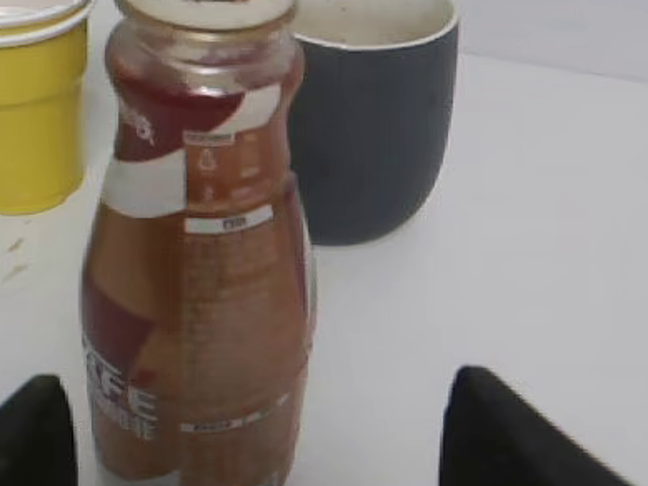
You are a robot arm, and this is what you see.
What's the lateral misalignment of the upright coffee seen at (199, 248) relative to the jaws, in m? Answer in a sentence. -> The arm's lateral step to align the jaws with the upright coffee seen at (199, 248) is 0.012 metres to the left.
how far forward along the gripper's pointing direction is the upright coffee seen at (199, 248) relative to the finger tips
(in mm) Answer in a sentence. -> Measured along the approach axis, the fingertips are short of the upright coffee seen at (199, 248) by 45 millimetres.
